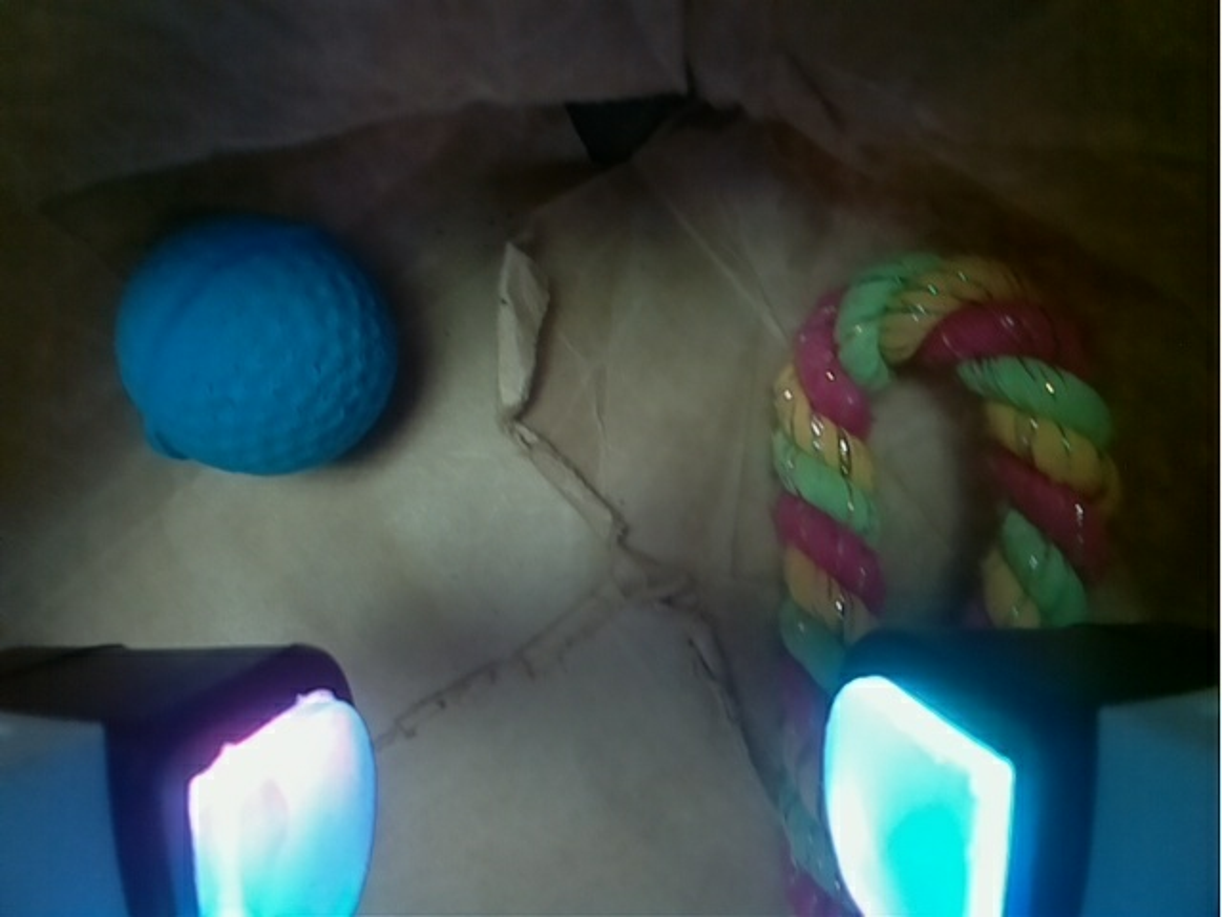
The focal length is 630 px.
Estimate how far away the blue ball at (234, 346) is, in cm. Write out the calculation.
Physical size: about 4.0 cm
Edges: (117, 346), (396, 346)
Apparent size = 396 - 117 = 279 px
Distance = focal length * physical size / apparent size = 630 * 4.0 / 279 = 9.0 cm
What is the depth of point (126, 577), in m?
0.12
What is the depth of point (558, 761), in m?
0.12
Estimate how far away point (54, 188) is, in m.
0.08
